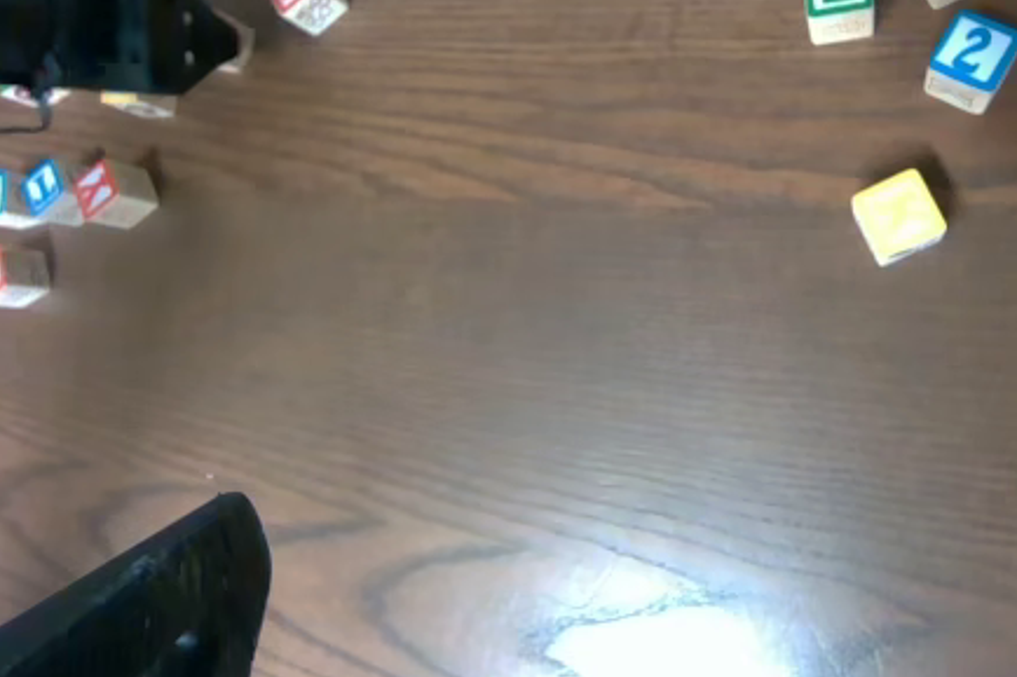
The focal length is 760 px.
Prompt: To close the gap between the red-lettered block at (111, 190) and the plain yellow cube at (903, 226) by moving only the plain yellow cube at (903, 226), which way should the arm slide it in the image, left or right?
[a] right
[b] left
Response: [b] left

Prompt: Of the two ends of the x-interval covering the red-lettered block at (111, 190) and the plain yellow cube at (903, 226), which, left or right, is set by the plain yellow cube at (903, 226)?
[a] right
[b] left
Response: [a] right

